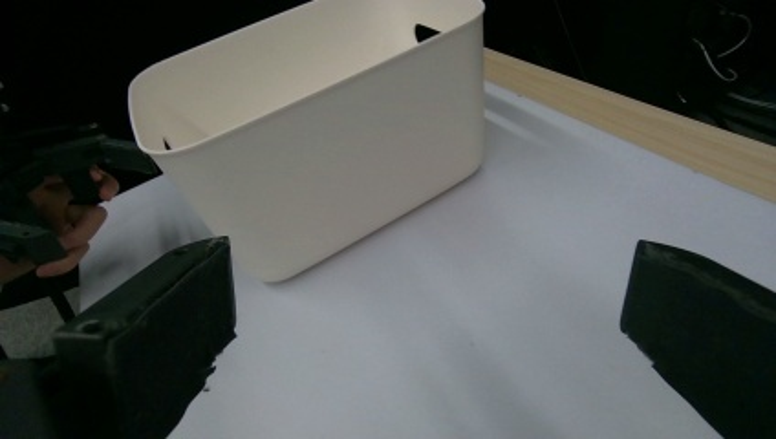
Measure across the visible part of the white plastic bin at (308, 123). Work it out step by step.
Real size ≈ 22.5 cm
Edge pixels: (180, 187), (480, 64)
Size in pixels = √((480 − 180)² + (187 − 64)²) = 324 px
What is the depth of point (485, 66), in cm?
56.3
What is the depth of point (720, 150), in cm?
36.0
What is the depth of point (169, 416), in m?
0.065
